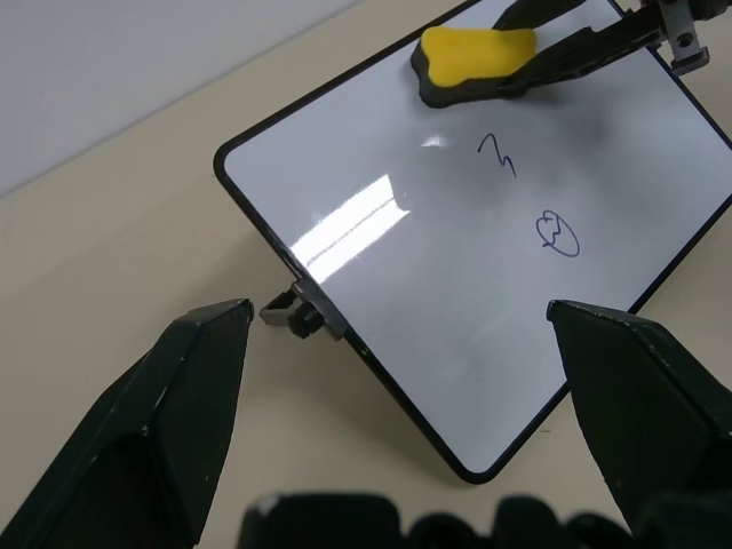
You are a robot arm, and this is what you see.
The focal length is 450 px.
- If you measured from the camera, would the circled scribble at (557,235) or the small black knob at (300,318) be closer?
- I'd say the small black knob.
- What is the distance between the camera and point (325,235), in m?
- It's about 0.210 metres away.
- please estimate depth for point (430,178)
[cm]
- It's about 23.0 centimetres away.
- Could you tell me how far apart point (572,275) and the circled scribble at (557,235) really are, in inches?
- Roughly 0.9 inches.
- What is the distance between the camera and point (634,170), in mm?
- The camera is 266 millimetres from point (634,170).
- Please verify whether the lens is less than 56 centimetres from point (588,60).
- yes
